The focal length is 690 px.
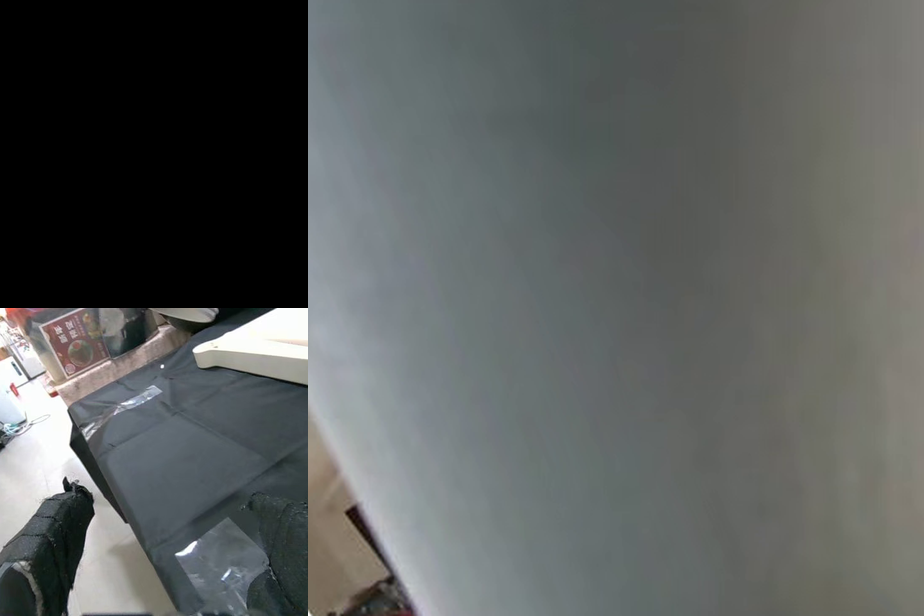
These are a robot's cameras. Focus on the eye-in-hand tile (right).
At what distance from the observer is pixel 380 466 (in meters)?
0.06

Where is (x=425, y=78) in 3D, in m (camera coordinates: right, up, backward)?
(-0.012, 0.015, -0.045)

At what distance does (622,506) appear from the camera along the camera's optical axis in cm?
5.4

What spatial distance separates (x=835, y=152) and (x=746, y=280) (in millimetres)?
11

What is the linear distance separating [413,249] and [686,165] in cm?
2.0

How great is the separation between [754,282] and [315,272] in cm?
3.2

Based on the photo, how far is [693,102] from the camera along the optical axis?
0.04 metres

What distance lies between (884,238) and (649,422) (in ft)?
0.07

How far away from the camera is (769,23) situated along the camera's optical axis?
0.04m

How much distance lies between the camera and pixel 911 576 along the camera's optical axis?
5.9 centimetres

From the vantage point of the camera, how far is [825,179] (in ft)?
0.16

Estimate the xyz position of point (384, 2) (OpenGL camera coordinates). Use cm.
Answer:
(-1.4, 1.9, -4.4)

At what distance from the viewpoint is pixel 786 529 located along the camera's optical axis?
55 millimetres

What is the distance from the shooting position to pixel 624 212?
1.85 inches

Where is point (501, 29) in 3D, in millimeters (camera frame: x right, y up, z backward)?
(-7, 18, -44)

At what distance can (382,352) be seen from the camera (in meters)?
0.05

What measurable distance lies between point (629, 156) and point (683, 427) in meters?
0.02
